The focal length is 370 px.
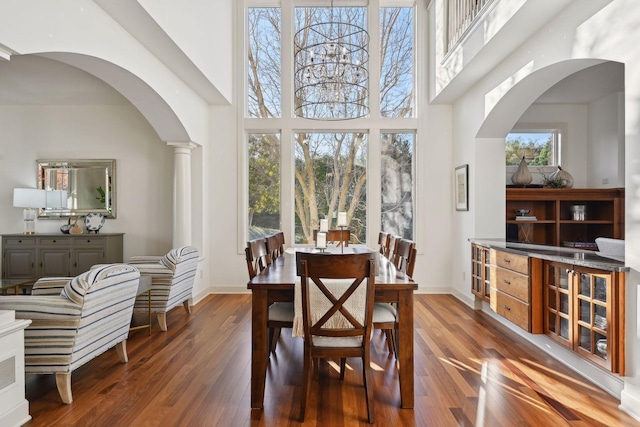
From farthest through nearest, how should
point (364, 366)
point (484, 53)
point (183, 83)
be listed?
1. point (183, 83)
2. point (484, 53)
3. point (364, 366)

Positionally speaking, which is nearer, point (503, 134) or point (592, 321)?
point (592, 321)

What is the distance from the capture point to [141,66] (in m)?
3.34

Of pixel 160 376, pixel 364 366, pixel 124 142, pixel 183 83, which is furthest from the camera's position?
pixel 124 142

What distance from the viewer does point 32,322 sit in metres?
2.25

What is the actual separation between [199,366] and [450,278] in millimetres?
3812

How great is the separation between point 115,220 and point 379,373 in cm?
438

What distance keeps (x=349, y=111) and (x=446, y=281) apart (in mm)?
2806

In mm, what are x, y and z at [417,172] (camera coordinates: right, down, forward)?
(1427, -600, 5402)

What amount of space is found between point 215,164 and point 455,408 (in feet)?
14.4

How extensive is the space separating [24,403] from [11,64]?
3.67 metres

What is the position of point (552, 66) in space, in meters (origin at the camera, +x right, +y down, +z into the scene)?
(1.86, -1.18, 2.96)

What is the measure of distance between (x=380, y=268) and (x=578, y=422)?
4.70 feet

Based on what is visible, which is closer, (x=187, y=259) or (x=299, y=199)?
(x=187, y=259)

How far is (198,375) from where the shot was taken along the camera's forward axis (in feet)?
8.82

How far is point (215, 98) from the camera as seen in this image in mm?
5055

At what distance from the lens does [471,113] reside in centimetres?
459

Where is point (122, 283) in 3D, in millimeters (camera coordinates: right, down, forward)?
(-1443, 511, 2697)

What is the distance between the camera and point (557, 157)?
17.4ft

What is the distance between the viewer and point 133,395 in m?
2.38

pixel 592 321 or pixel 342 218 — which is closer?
pixel 592 321

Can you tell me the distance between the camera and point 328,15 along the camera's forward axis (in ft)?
18.2

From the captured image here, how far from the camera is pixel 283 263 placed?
10.2ft
